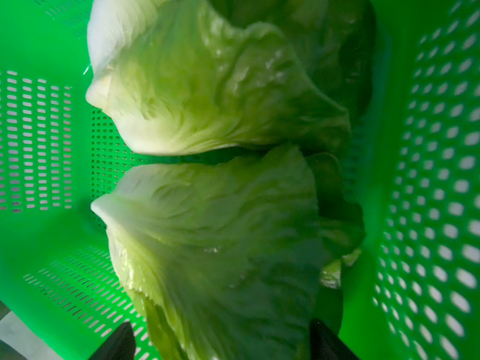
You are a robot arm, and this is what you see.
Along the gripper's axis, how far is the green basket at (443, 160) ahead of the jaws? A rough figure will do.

1 inch forward.

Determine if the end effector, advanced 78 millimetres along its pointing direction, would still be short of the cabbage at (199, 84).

no

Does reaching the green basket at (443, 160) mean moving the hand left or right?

My answer: right.

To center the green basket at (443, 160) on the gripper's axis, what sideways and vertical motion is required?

It's 93 millimetres to the right and 58 millimetres up in the gripper's frame.

